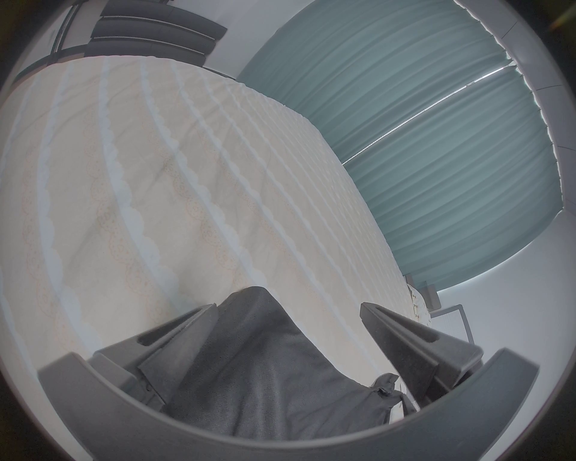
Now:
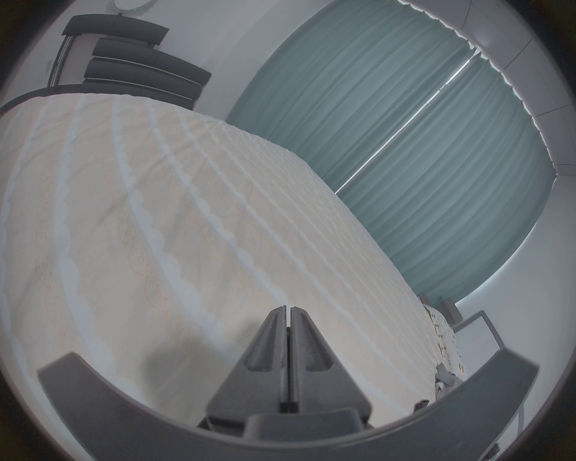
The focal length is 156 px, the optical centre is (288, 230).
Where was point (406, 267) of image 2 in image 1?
[398, 247]
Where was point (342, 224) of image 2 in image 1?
[344, 195]
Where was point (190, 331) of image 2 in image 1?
[232, 260]
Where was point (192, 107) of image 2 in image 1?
[205, 62]
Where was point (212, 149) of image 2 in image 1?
[236, 114]
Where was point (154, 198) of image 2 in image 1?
[196, 159]
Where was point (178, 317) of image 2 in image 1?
[224, 250]
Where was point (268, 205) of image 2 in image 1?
[284, 171]
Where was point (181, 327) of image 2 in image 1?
[226, 257]
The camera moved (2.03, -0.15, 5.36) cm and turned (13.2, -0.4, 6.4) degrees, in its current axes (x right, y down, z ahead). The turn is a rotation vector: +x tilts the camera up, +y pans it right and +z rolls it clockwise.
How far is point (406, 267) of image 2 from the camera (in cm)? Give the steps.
Match in image 1: (398, 247)
Lens distortion: too large to triangulate
Depth ≈ 120.9 cm
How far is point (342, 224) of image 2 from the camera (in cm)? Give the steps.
Match in image 1: (344, 195)
Lens distortion: small
Corrected for the turn = (344, 195) rotated by (-13.2, 0.4, -6.4) degrees = (341, 226)
Disparity in y = 226 - 224 = 2 px, too small to triangulate
Depth ≈ 58.1 cm
